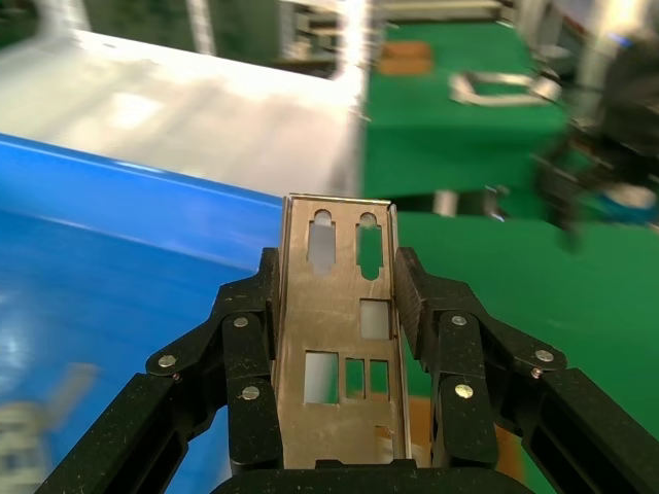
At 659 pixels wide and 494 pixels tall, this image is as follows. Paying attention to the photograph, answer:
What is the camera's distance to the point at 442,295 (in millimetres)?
133

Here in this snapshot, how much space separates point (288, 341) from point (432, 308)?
51 mm

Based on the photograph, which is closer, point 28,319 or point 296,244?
point 296,244

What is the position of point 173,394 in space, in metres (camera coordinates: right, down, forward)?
(-0.034, 0.033, 0.097)

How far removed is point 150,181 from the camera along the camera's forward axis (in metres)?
0.33

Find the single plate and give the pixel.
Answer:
[340,340]

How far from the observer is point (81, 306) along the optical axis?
31.0 cm

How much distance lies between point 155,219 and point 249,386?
29.0cm

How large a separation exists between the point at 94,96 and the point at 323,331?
0.55 m

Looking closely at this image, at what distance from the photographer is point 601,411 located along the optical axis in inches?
3.50

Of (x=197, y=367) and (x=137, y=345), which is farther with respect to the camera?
(x=137, y=345)

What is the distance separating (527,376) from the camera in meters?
0.10

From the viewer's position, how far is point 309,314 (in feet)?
0.51

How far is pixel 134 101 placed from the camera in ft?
1.80

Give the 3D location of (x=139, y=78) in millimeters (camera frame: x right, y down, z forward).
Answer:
(-265, -234, 611)

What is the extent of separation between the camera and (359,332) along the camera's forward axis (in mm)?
153

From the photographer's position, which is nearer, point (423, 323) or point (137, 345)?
point (423, 323)

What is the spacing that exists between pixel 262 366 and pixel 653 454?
7.5cm
